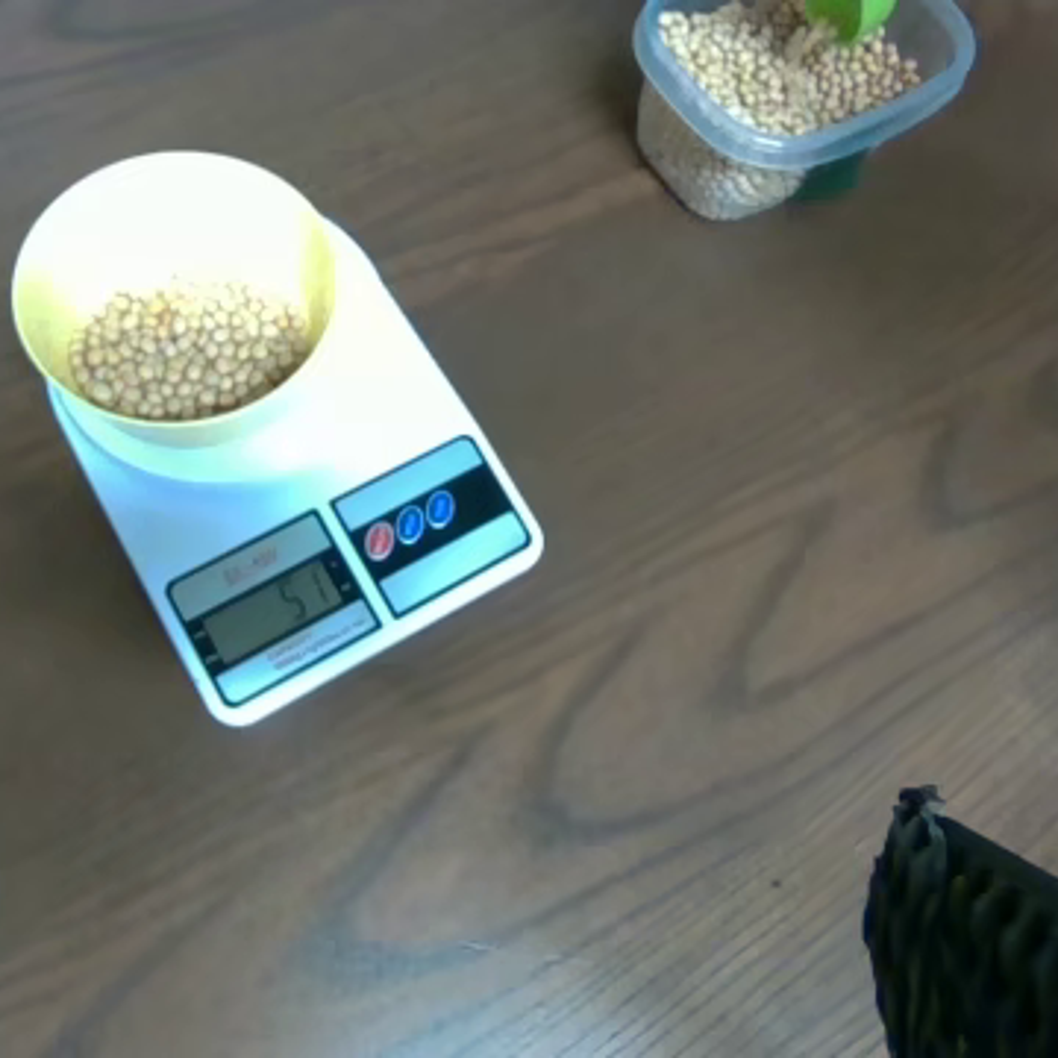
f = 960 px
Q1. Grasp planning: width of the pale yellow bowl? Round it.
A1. 5 inches

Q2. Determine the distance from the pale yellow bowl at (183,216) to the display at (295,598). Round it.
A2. 6 inches

